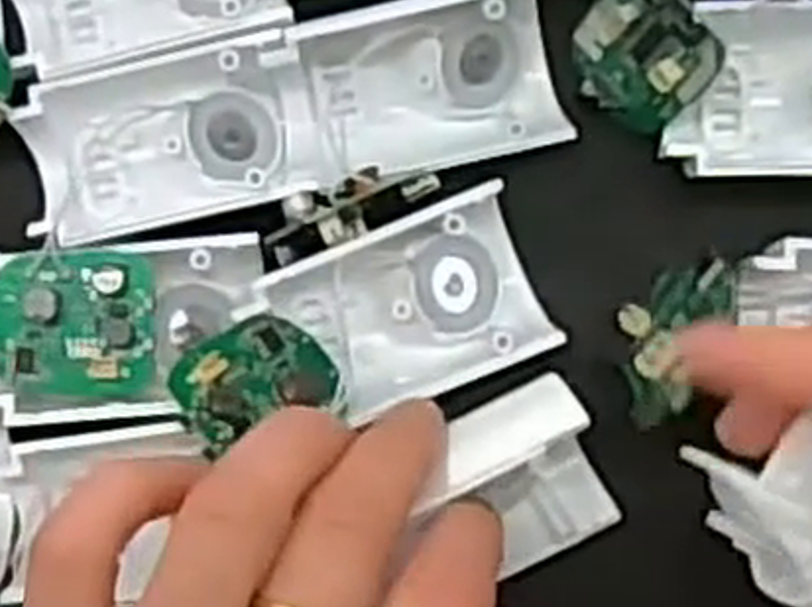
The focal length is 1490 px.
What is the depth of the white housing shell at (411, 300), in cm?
29.9
